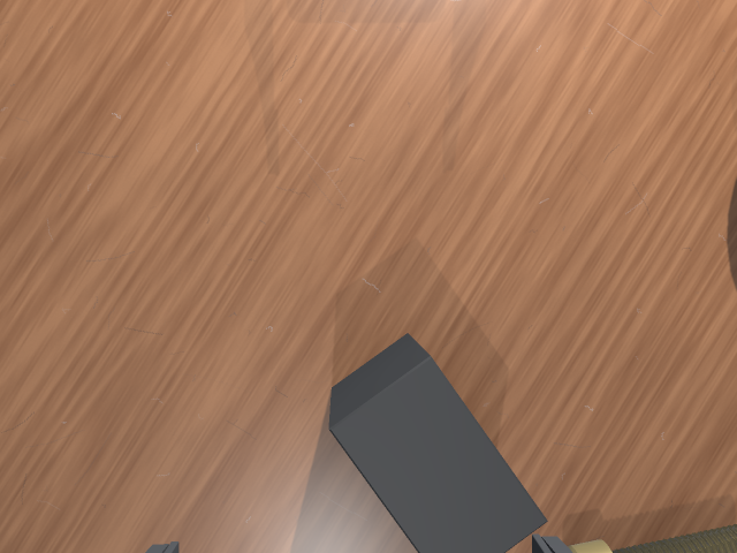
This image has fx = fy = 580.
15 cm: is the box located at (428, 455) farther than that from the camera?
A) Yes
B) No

A

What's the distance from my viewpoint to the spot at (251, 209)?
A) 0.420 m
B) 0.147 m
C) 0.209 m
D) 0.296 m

D

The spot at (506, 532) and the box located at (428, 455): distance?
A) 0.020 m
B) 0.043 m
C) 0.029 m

B

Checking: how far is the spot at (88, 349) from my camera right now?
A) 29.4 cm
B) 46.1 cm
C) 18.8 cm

A

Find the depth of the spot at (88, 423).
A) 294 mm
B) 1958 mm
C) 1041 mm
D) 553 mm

A

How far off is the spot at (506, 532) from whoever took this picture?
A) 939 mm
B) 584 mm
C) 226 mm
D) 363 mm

C

